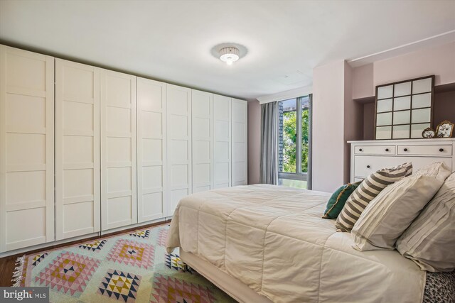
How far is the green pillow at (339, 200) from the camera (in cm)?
154.3
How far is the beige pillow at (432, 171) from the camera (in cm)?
151.0
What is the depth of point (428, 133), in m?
2.53
